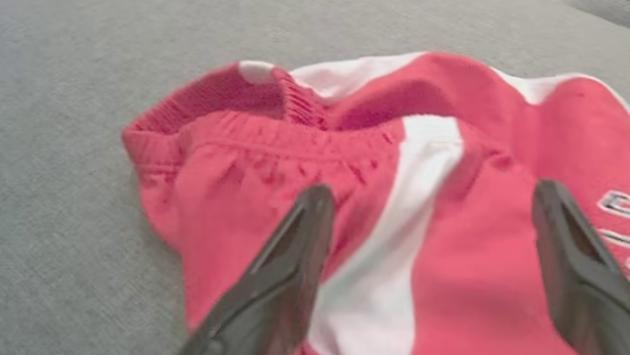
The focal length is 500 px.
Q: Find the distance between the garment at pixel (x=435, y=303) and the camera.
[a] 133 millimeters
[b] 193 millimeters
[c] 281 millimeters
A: [a] 133 millimeters
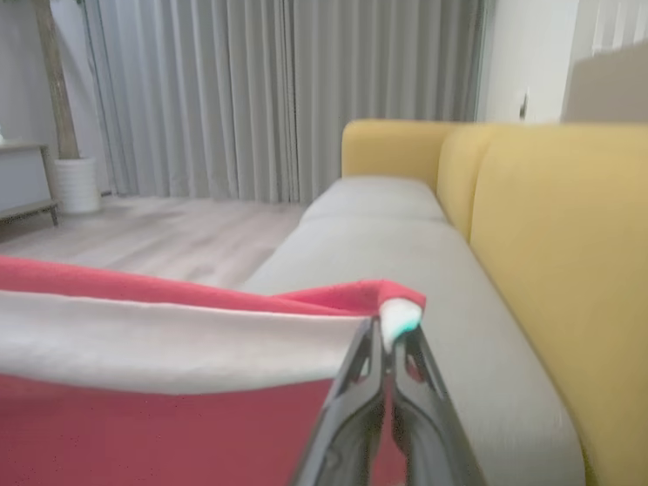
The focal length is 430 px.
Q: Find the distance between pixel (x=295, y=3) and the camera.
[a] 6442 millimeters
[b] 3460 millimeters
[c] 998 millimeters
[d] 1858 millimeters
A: [b] 3460 millimeters
